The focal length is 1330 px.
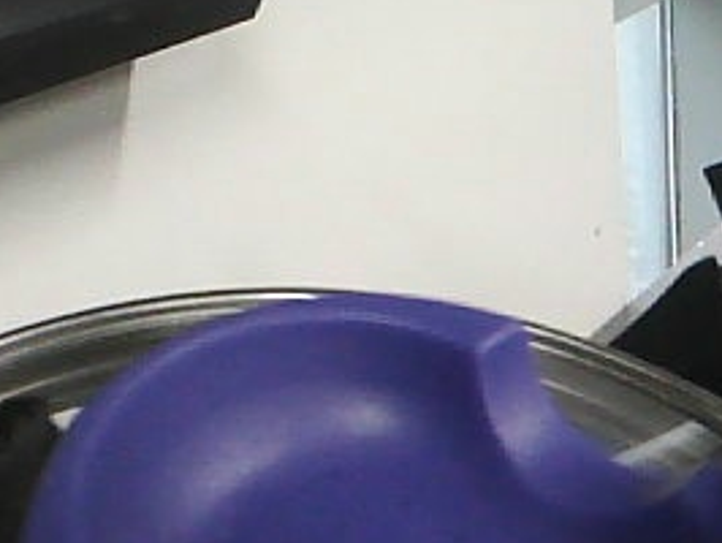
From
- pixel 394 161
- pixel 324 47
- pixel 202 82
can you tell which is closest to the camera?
pixel 202 82

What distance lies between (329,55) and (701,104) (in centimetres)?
125.2

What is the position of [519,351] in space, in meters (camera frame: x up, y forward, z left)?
(-0.008, 0.129, -0.015)

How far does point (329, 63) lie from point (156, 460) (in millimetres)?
503

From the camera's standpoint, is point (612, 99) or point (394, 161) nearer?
point (394, 161)

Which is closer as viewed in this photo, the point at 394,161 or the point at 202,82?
the point at 202,82

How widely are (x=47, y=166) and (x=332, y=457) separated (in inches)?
15.40

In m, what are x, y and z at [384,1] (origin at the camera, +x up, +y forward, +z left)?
(0.129, 0.630, -0.011)

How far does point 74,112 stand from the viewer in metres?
0.50

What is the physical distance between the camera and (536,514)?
11.9cm

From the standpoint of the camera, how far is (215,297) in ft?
0.69

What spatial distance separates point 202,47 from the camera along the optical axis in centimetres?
54.3

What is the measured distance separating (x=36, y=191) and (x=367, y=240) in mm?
206

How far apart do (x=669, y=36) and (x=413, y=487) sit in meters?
1.71

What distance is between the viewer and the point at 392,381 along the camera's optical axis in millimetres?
129

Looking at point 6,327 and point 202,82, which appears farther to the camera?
point 202,82

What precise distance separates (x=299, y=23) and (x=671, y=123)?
1291 millimetres

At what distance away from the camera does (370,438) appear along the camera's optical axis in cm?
12.6

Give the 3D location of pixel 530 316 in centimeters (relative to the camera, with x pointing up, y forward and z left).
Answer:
(-2.7, 80.4, -10.2)

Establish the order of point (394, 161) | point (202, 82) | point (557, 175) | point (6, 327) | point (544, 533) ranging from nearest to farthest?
point (544, 533)
point (6, 327)
point (202, 82)
point (394, 161)
point (557, 175)

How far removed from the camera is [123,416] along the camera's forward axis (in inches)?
4.63

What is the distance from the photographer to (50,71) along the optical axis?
411mm

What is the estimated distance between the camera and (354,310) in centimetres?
13.1
